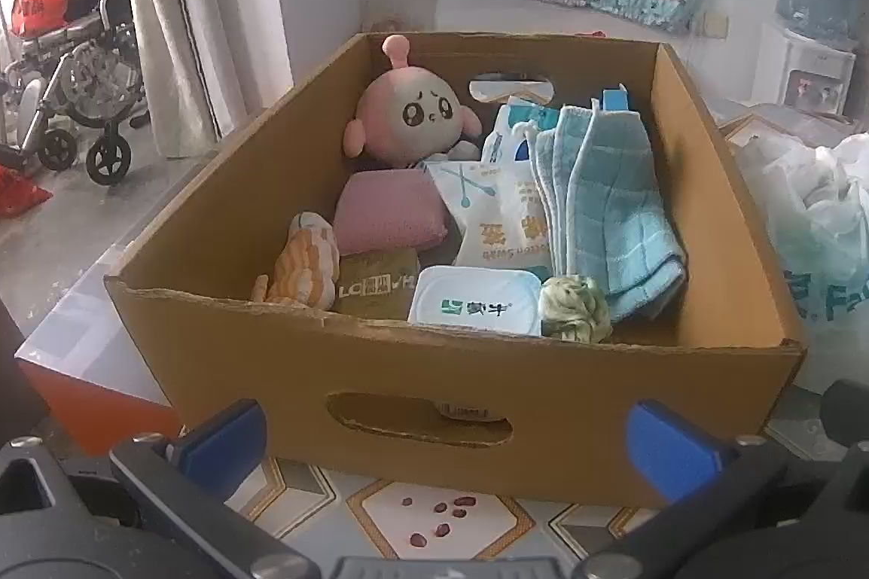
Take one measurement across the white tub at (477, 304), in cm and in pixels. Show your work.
Physical size ≈ 6.1 cm
Opposite edges: (415, 292), (537, 304)
Apparent size = √((537 - 415)² + (304 - 292)²) = 123 px
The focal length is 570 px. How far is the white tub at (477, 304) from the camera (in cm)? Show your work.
Distance from the camera = focal length × physical size / apparent size = 570 × 6.1 / 123 = 28.3 cm
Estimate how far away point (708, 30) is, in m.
1.66
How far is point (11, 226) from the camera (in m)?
1.46
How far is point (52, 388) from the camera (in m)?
0.41
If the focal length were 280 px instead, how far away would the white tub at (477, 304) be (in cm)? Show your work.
Distance from the camera = focal length × physical size / apparent size = 280 × 6.1 / 123 = 13.9 cm
